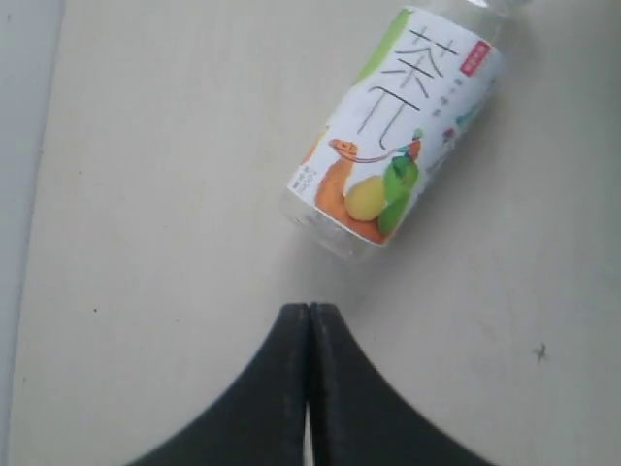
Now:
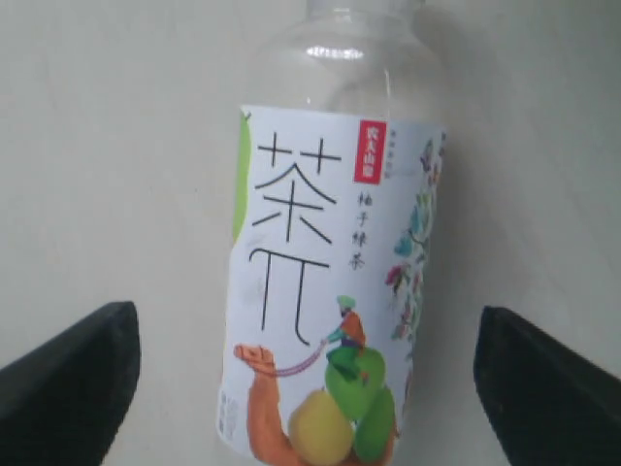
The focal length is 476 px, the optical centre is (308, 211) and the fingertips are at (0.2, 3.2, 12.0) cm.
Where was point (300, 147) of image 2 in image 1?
[437, 39]
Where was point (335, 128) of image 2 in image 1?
[463, 37]
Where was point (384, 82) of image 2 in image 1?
[494, 30]
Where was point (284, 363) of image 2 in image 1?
[362, 156]
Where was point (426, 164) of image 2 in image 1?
[491, 85]
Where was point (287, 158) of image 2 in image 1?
[425, 43]
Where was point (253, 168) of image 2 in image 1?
[399, 41]
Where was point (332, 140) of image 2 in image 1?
[458, 43]
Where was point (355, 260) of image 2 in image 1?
[436, 112]
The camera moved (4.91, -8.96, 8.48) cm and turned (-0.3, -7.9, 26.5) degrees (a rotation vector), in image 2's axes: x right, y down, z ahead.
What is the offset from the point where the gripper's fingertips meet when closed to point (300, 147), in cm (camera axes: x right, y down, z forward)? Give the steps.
Same point in image 1: (437, 39)
Lens distortion: small
Corrected for the turn = (437, 39) rotated by (0.3, 7.9, -26.5) degrees = (412, -26)
Shift in y = -26 - 147 = -173 px
Pixels from centre = -26 - 211 = -237 px
Depth = (focal length * move down - pixels from centre * move ahead) / shift = (476 * (-8.96) - (-237) * 8.48) / (-173) = (-4264.96 - (-2009.76)) / (-173) = -2255.2 / (-173) = 13.0 cm
Right of the camera = (x - centre x) * depth / focal length = (300 - 308) * 13.0 / 476 = -0.2 cm
Down from the camera = (y - centre y) * depth / focal length = (147 - 211) * 13.0 / 476 = -1.7 cm
Offset = (right, down, depth) - fingertips = (-0.2, -1.7, 13.0) - (0.2, 3.2, 12.0) = (-0.4, -4.9, 1.0) cm
Would closing now pinch that exact spot? no
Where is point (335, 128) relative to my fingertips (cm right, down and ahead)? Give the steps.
Same point in image 1: (463, 37)
Lens distortion: small
Corrected for the turn = (463, 37) rotated by (0.3, 7.9, -26.5) degrees = (436, -42)
Shift in y = -42 - 128 = -170 px
Pixels from centre = -42 - 211 = -253 px
Depth = (focal length * move down - pixels from centre * move ahead) / shift = (476 * (-8.96) - (-253) * 8.48) / (-170) = (-4264.96 - (-2145.44)) / (-170) = -2119.52 / (-170) = 12.5 cm
Right of the camera = (x - centre x) * depth / focal length = (335 - 308) * 12.5 / 476 = 0.7 cm
Down from the camera = (y - centre y) * depth / focal length = (128 - 211) * 12.5 / 476 = -2.2 cm
Offset = (right, down, depth) - fingertips = (0.7, -2.2, 12.5) - (0.2, 3.2, 12.0) = (0.5, -5.4, 0.5) cm
Would closing now pinch that exact spot? no
